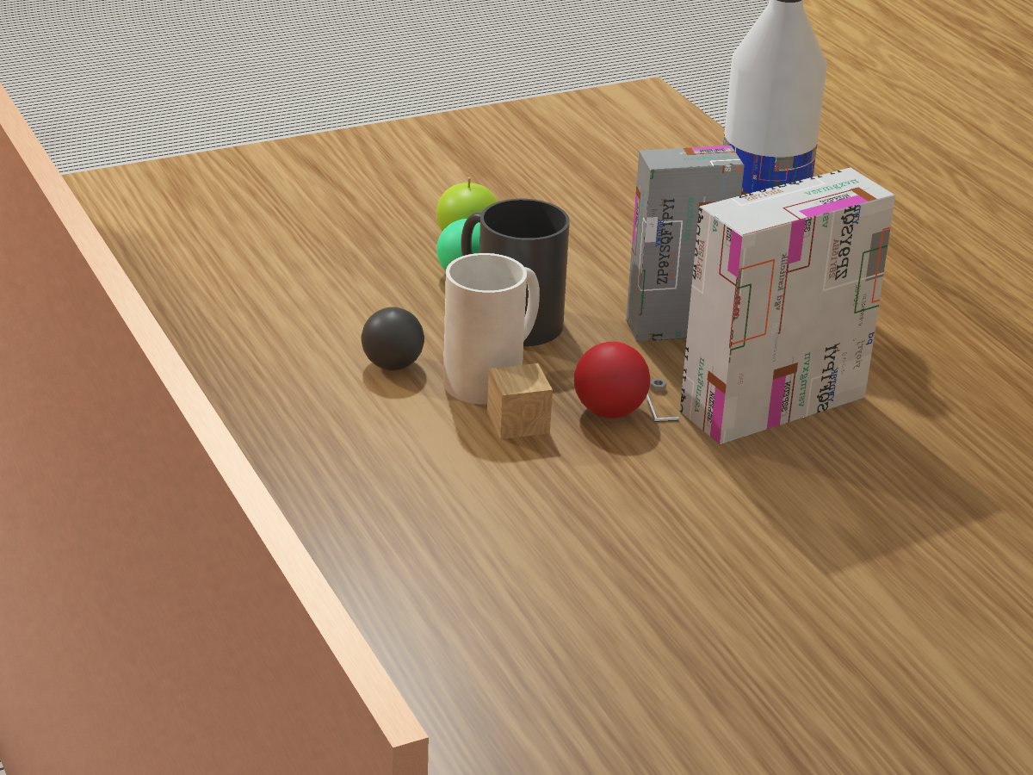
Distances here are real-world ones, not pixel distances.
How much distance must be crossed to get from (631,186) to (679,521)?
609mm

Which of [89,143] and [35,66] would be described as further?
[35,66]

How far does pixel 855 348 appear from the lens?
1846 millimetres

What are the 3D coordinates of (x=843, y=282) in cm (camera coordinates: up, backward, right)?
(9.0, -179.6, 28.0)

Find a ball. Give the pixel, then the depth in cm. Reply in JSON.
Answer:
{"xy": [392, 338], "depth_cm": 185.8}

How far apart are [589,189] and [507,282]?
0.389m

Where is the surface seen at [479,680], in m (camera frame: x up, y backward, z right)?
(-0.214, -1.534, -0.027)

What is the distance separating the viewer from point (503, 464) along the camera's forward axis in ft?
5.819

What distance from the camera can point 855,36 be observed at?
94.60 inches

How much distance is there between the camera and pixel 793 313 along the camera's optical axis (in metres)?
1.781

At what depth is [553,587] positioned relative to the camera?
1632 mm

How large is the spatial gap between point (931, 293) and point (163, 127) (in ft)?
7.227

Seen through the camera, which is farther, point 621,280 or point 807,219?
point 621,280

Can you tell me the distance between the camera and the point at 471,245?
1984 mm

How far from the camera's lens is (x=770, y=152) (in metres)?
1.944

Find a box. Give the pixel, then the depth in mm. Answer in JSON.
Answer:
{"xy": [672, 232], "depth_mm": 1899}

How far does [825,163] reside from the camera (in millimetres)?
2514

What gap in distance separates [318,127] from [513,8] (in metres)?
0.736

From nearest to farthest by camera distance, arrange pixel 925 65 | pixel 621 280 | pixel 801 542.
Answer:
pixel 801 542, pixel 621 280, pixel 925 65
